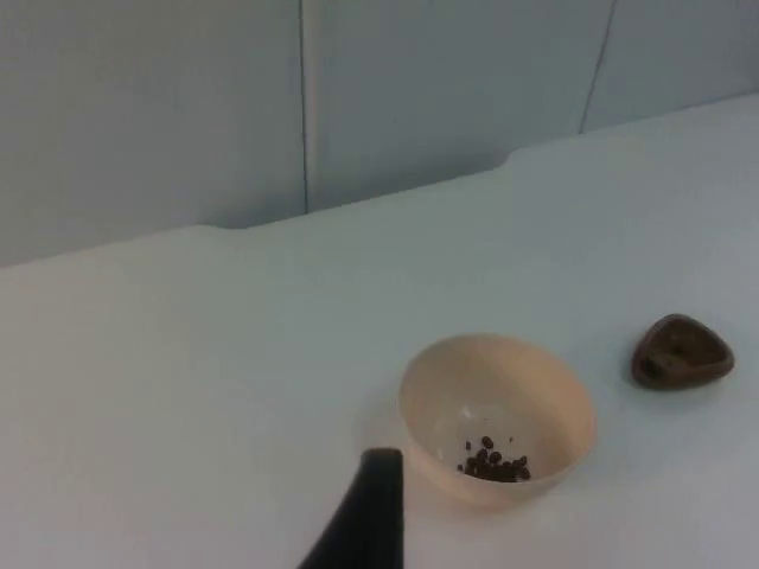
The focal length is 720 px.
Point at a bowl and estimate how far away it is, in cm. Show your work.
Position in the image: (496, 404)
Edge pixels: (426, 348), (554, 484)
Span in pixels = √((554 − 426)² + (484 − 348)²) = 187 px
Actual span ≈ 14.4 cm
Distance = focal length × actual span / span in pixels = 720 × 14.4 / 187 = 55.4 cm
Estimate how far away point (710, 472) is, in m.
0.586
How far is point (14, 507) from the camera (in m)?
0.530
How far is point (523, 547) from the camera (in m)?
0.527
